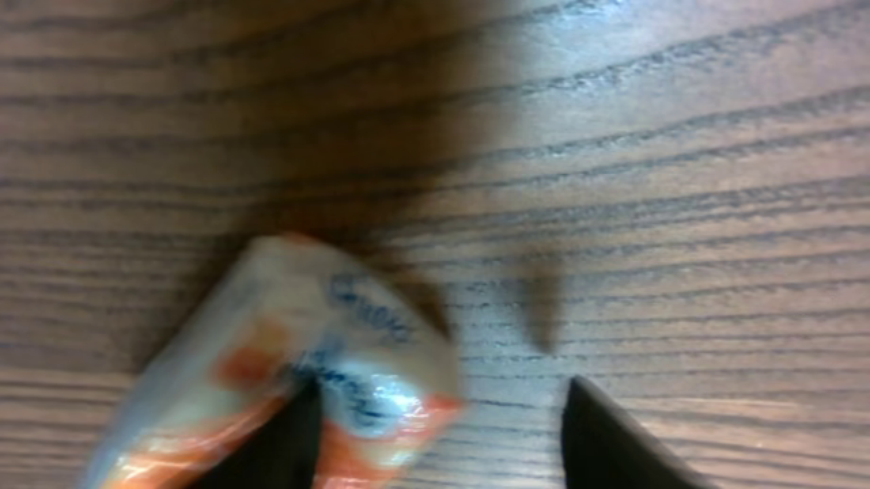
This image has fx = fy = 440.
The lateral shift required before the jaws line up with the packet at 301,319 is 0.03 m to the left.
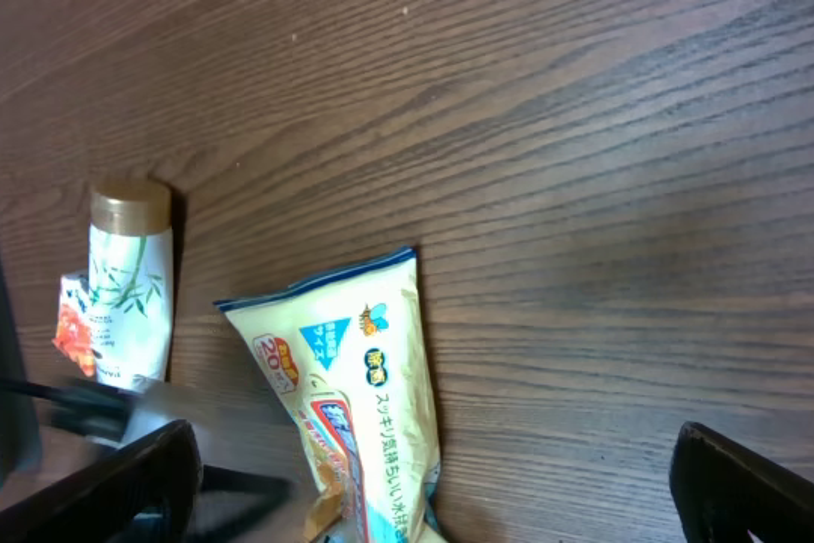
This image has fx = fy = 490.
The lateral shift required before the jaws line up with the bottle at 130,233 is 0.20 m to the left.
